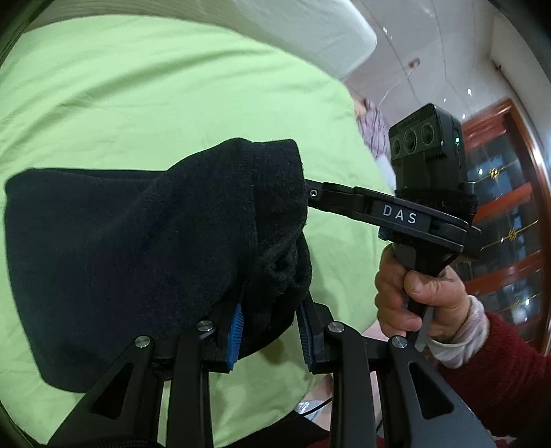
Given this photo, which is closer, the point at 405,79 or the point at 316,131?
the point at 316,131

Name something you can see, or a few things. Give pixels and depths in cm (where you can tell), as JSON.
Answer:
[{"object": "green bed sheet", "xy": [138, 103], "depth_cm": 19.8}, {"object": "black pants", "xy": [131, 241]}]

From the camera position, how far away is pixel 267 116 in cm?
34.6

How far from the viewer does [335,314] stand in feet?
1.024

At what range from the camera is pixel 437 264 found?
0.386 feet

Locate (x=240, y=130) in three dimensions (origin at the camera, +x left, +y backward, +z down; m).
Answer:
(0.049, -0.294, -0.154)

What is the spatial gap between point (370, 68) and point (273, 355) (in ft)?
5.355

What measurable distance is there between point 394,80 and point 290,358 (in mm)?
1788

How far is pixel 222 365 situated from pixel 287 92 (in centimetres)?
52.0

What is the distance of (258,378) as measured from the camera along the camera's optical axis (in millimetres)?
213

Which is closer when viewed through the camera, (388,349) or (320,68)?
(388,349)

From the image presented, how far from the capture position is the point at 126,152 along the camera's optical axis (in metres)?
0.178

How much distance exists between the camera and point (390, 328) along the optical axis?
139 mm

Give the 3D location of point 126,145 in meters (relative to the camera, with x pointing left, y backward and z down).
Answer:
(0.163, -0.179, -0.095)

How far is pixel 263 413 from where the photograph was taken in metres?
0.199

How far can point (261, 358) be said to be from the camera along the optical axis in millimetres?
223

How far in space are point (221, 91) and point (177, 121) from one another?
0.118 m
